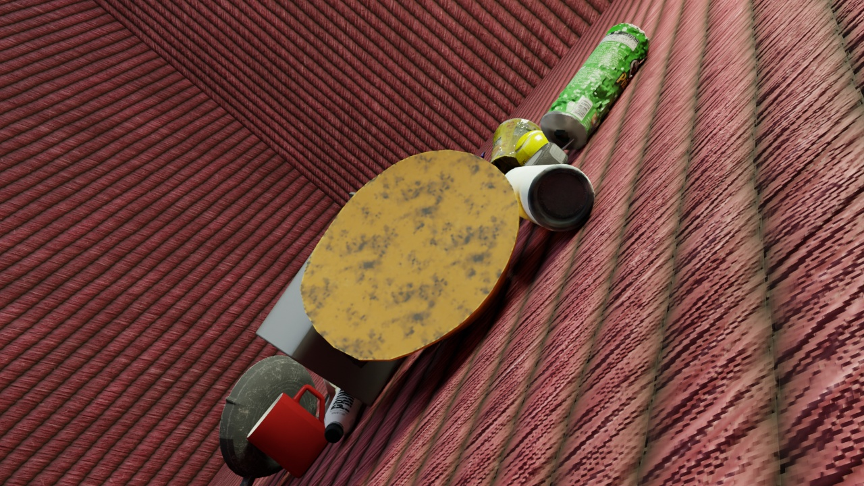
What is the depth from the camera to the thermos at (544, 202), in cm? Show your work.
Opposite edges: (517, 197), (595, 197)
Actual size across the view: about 8.9 cm
Size in the image = 595 - 517 = 78 px
Focal length: about 620 px
Distance = focal length * actual size / size in the image = 620 * 8.9 / 78 = 70.7 cm
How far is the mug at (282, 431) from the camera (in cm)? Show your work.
Opposite edges: (321, 393), (271, 458)
Actual size across the view: about 12.5 cm
Size in the image = sqrt((321 - 271)^2 + (458 - 393)^2) = 82 px
Distance = focal length * actual size / size in the image = 620 * 12.5 / 82 = 94.5 cm
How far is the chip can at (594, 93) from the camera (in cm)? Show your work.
Opposite edges: (640, 28), (554, 143)
Actual size across the view: about 21.1 cm
Size in the image = sqrt((640 - 554)^2 + (143 - 28)^2) = 144 px
Distance = focal length * actual size / size in the image = 620 * 21.1 / 144 = 90.8 cm
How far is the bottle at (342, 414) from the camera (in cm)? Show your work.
Opposite edges: (346, 392), (329, 442)
Actual size across the view: about 7.3 cm
Size in the image = sqrt((346 - 329)^2 + (442 - 392)^2) = 53 px
Distance = focal length * actual size / size in the image = 620 * 7.3 / 53 = 85.4 cm
